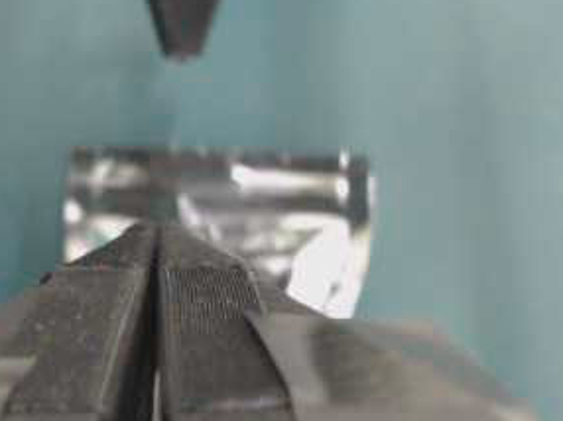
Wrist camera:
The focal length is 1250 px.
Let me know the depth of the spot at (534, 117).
Around 49.7 centimeters

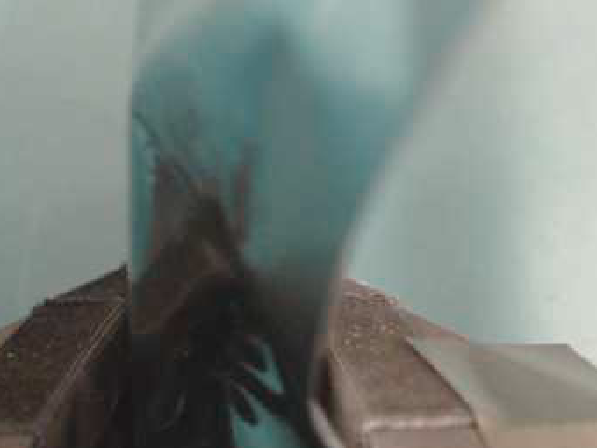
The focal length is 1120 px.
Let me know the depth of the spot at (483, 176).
Around 17.1 centimeters

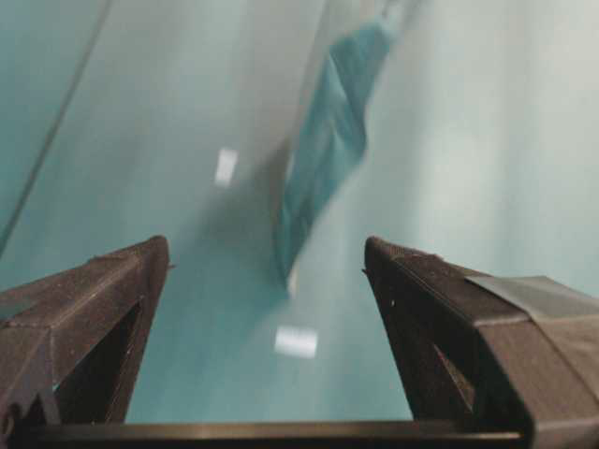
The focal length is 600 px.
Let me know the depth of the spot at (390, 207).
Around 27.0 centimeters

